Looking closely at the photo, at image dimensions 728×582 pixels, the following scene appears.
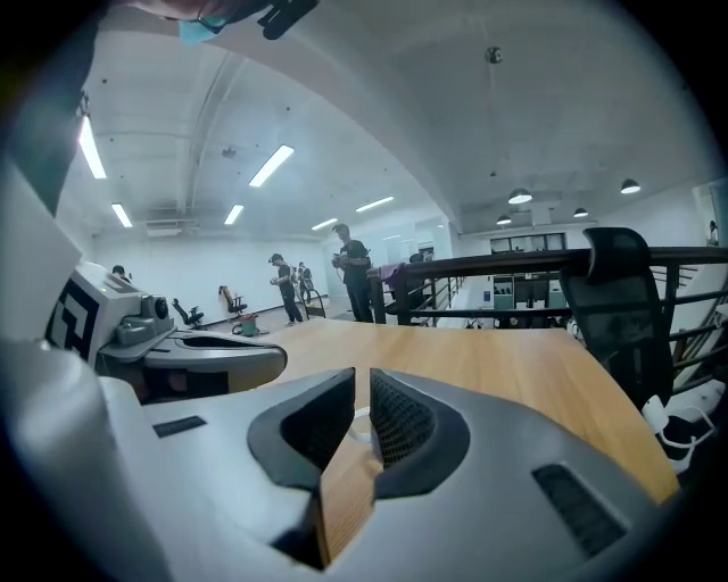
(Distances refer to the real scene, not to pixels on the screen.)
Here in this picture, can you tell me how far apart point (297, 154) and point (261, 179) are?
1027 millimetres

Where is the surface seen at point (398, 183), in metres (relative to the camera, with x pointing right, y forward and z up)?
(0.949, 4.402, 2.949)

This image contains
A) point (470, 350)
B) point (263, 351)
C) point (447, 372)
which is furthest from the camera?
point (470, 350)

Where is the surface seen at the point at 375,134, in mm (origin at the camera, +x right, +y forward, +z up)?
(92, 1200, 1328)

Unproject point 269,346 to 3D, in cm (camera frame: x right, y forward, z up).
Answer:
(-7.8, 12.4, -4.8)

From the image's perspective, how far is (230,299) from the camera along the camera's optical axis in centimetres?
445.8

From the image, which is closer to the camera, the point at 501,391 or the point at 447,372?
the point at 501,391

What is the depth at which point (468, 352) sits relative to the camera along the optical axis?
425 mm

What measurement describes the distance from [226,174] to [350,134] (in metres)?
2.738

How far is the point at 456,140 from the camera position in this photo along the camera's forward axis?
2255 millimetres

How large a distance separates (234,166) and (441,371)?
4492mm

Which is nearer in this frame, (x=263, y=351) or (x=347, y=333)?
(x=263, y=351)

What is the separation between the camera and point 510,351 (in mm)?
373

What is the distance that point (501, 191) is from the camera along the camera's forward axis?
3.684 metres

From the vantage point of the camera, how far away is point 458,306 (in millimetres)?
2949

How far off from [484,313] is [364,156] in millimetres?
4049

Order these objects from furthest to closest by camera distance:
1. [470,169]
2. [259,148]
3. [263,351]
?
[470,169] → [259,148] → [263,351]

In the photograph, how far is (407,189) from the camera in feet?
15.113

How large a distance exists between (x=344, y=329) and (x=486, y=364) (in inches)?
23.64

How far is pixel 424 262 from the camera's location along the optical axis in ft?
2.488

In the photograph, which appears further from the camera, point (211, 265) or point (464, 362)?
point (211, 265)

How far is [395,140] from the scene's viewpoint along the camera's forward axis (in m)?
1.303

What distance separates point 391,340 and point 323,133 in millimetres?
3637
